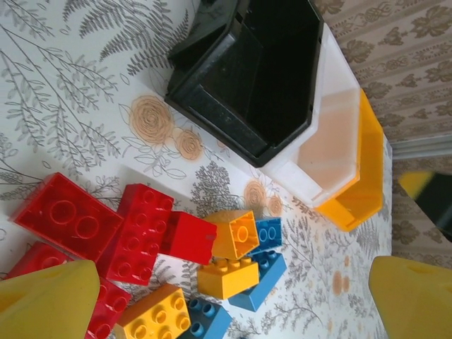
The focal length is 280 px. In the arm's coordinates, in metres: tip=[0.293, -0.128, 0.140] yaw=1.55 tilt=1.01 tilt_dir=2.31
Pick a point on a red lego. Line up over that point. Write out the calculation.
Red lego: pixel (128, 260)
Going straight down, the gripper lands at: (101, 249)
Gap right in the picture: about 0.019 m
Gap up in the picture: about -0.009 m
Picture right, in the arm's axes = (cos(yaw), sin(yaw)) = (cos(1.55), sin(1.55)) = (0.021, 1.000)
Picture up, in the arm's axes = (-sin(yaw), cos(yaw)) = (-1.000, 0.021)
Move = gap right * picture right + gap up * picture up = 0.019 * (0.021, 1.000) + (-0.009) * (-1.000, 0.021) = (0.009, 0.019) m
New position = tip + move = (0.293, -0.128) + (0.009, 0.019) = (0.302, -0.109) m
Length of the move = sqrt(0.009^2 + 0.019^2) = 0.021 m
Lined up before moving (within 0.02 m)? 0.021 >= 0.02, so no
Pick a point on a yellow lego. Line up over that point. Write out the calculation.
Yellow lego: pixel (224, 278)
Going straight down, the gripper lands at: (101, 249)
Gap right in the picture: about 0.098 m
Gap up in the picture: about -0.030 m
Picture right, in the arm's axes = (cos(yaw), sin(yaw)) = (cos(1.55), sin(1.55)) = (0.021, 1.000)
Picture up, in the arm's axes = (-sin(yaw), cos(yaw)) = (-1.000, 0.021)
Move = gap right * picture right + gap up * picture up = 0.098 * (0.021, 1.000) + (-0.030) * (-1.000, 0.021) = (0.032, 0.097) m
New position = tip + move = (0.293, -0.128) + (0.032, 0.097) = (0.325, -0.031) m
Length of the move = sqrt(0.032^2 + 0.097^2) = 0.102 m
Lined up before moving (within 0.02 m)? 0.102 >= 0.02, so no
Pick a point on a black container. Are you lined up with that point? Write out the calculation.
Black container: pixel (242, 81)
Going straight down, the gripper lands at: (101, 249)
Gap right in the picture: about 0.153 m
Gap up in the picture: about 0.169 m
Picture right, in the arm's axes = (cos(yaw), sin(yaw)) = (cos(1.55), sin(1.55)) = (0.021, 1.000)
Picture up, in the arm's axes = (-sin(yaw), cos(yaw)) = (-1.000, 0.021)
Move = gap right * picture right + gap up * picture up = 0.153 * (0.021, 1.000) + 0.169 * (-1.000, 0.021) = (-0.166, 0.157) m
New position = tip + move = (0.293, -0.128) + (-0.166, 0.157) = (0.127, 0.029) m
Length of the move = sqrt((-0.166)^2 + 0.157^2) = 0.228 m
Lined up (within 0.02 m)? 0.228 >= 0.02, so no
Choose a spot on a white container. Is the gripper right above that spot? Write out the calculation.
White container: pixel (318, 164)
Going straight down, the gripper lands at: (101, 249)
Gap right in the picture: about 0.272 m
Gap up in the picture: about 0.087 m
Picture right, in the arm's axes = (cos(yaw), sin(yaw)) = (cos(1.55), sin(1.55)) = (0.021, 1.000)
Picture up, in the arm's axes = (-sin(yaw), cos(yaw)) = (-1.000, 0.021)
Move = gap right * picture right + gap up * picture up = 0.272 * (0.021, 1.000) + 0.087 * (-1.000, 0.021) = (-0.081, 0.274) m
New position = tip + move = (0.293, -0.128) + (-0.081, 0.274) = (0.212, 0.146) m
Length of the move = sqrt((-0.081)^2 + 0.274^2) = 0.286 m
Lined up (within 0.02 m)? 0.286 >= 0.02, so no
